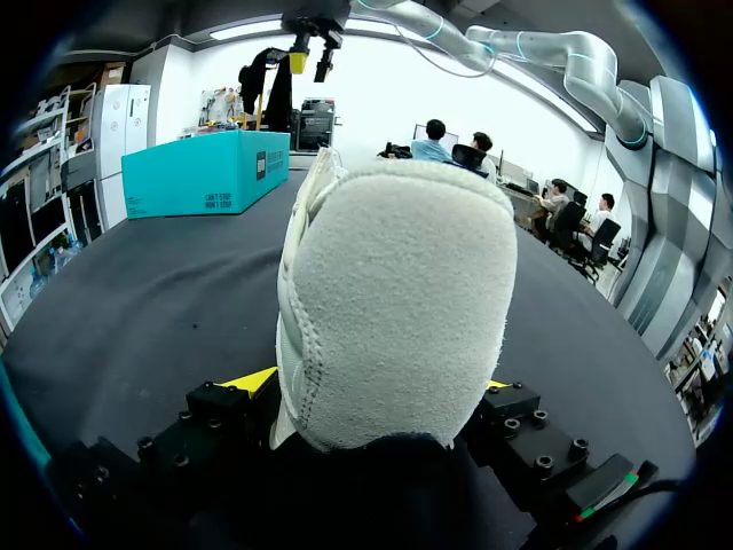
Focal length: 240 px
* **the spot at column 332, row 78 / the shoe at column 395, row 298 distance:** 3331 millimeters.
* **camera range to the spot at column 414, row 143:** 1928 millimeters.
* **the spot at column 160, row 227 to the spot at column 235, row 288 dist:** 260 millimeters.
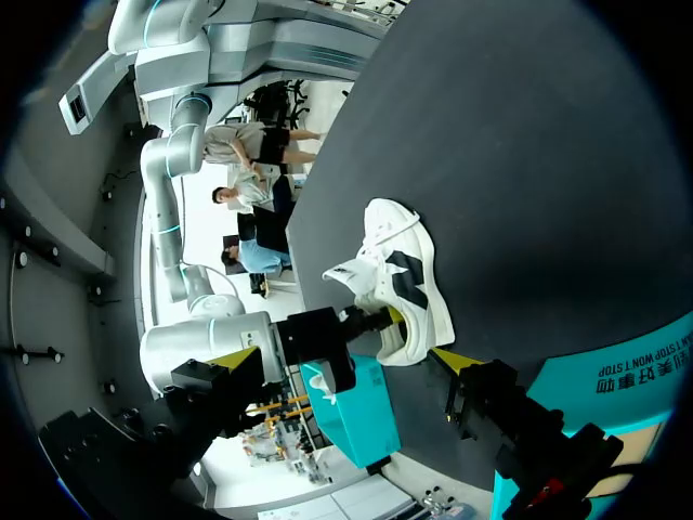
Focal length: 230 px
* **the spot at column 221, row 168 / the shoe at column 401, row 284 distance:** 4219 millimeters.
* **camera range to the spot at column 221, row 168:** 3408 millimeters.
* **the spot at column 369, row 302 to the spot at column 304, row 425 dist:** 2850 millimeters.
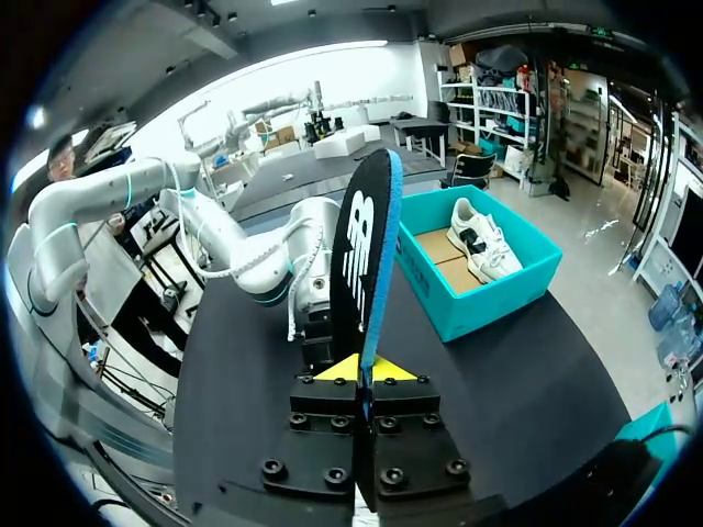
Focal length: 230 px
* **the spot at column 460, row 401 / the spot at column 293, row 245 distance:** 388 millimeters.
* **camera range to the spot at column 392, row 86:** 3298 millimeters.
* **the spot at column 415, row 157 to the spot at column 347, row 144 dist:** 581 millimeters.
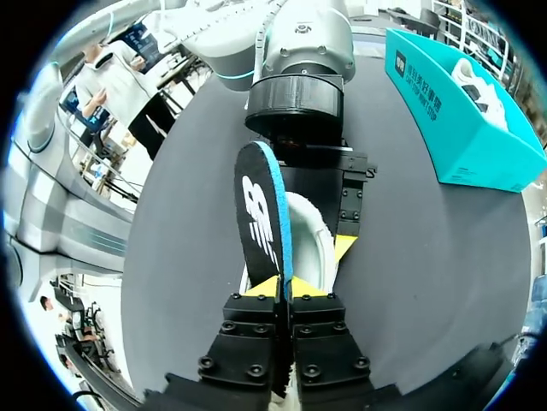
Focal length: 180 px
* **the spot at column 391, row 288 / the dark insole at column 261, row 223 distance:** 174 millimeters.
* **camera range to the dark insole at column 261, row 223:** 123 millimeters.
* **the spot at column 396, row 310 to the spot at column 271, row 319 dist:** 179 millimeters.
